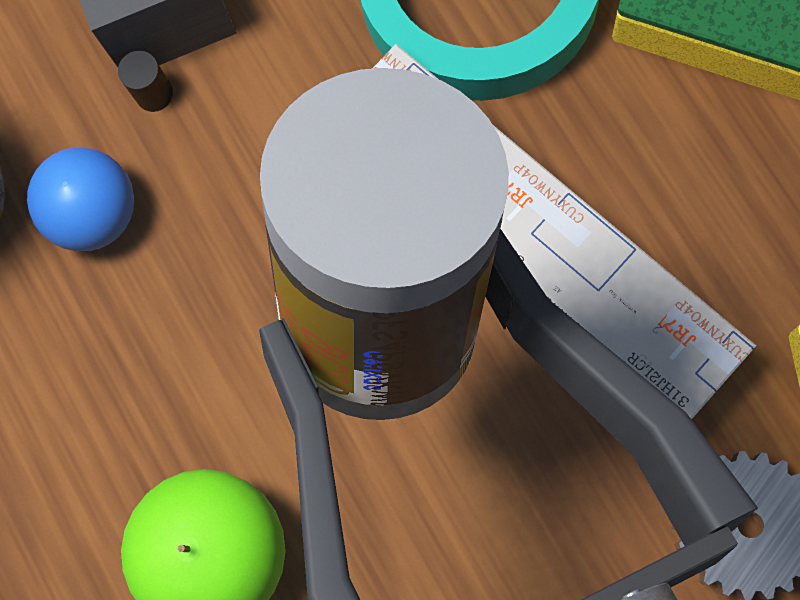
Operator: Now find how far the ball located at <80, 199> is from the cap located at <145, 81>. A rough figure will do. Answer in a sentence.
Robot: Measured point to point, the cap located at <145, 81> and the ball located at <80, 199> are 6 cm apart.
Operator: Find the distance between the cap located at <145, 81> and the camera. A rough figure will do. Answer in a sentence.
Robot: The cap located at <145, 81> appears at a camera distance of 55 cm.
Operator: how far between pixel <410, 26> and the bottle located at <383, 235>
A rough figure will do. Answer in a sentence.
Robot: The real-world distance between pixel <410, 26> and the bottle located at <383, 235> is approximately 26 cm.
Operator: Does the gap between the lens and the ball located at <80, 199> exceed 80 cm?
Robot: Nope
